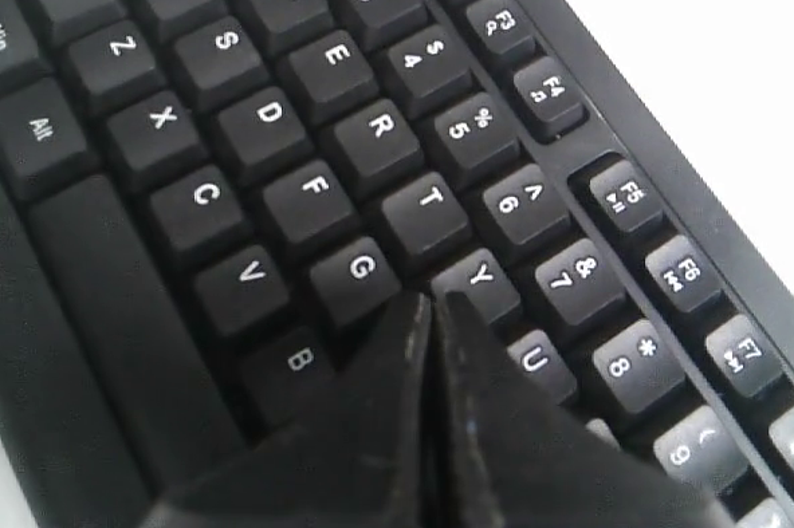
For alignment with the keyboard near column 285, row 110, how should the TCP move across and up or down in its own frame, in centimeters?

left by 3.0 cm and up by 4.1 cm

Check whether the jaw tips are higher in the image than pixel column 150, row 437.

yes

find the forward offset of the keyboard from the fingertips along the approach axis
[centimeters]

3.4 cm

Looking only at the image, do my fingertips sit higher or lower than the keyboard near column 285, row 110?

lower

